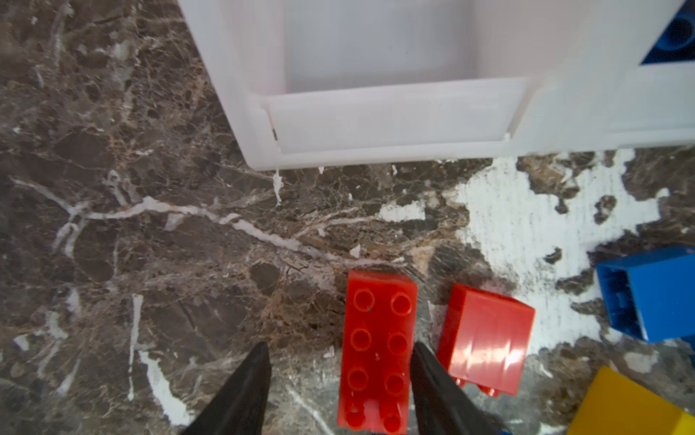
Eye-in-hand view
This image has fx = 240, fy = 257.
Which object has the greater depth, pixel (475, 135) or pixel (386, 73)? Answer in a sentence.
That would be pixel (386, 73).
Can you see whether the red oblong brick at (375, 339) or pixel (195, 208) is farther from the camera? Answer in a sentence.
My answer is pixel (195, 208).
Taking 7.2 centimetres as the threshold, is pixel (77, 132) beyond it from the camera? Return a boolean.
true
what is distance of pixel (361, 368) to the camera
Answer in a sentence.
It's about 10.9 centimetres away.
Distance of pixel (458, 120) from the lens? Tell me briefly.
About 9.0 centimetres.
